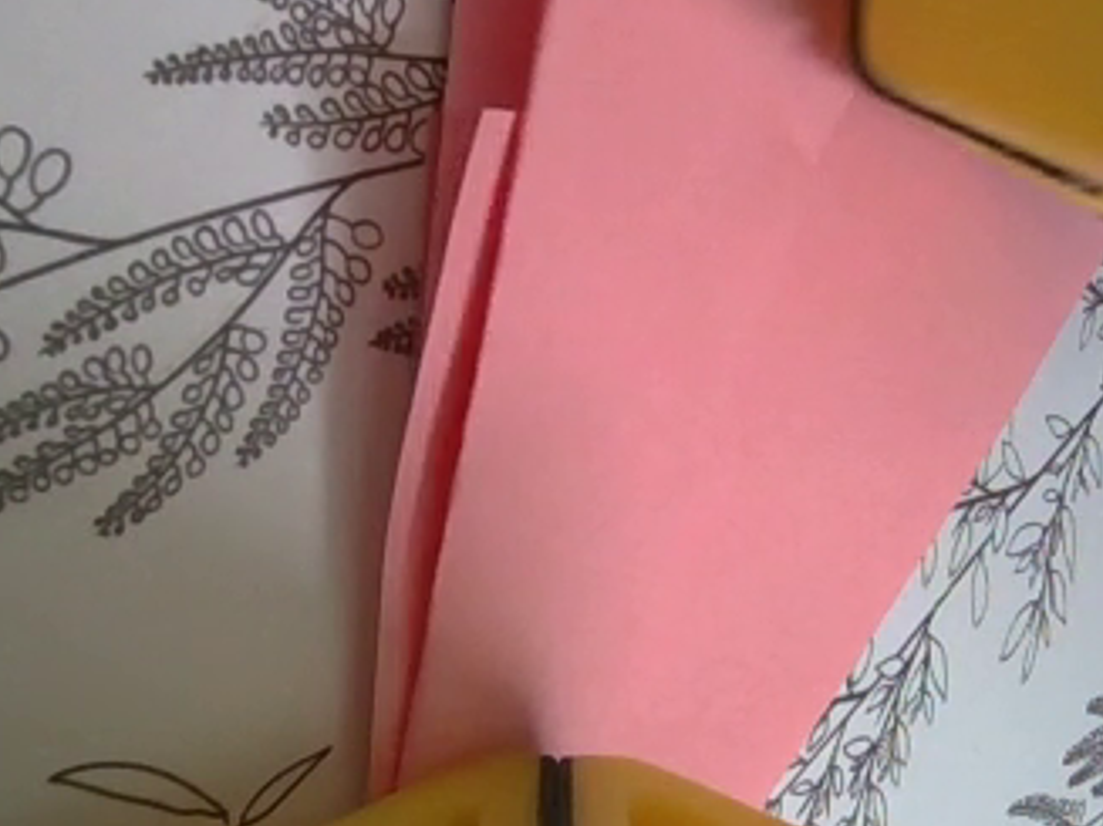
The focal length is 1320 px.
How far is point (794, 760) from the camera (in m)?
0.116
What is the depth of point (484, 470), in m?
0.090
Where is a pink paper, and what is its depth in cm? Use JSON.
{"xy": [473, 224], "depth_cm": 8.8}
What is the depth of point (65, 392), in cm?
7.3
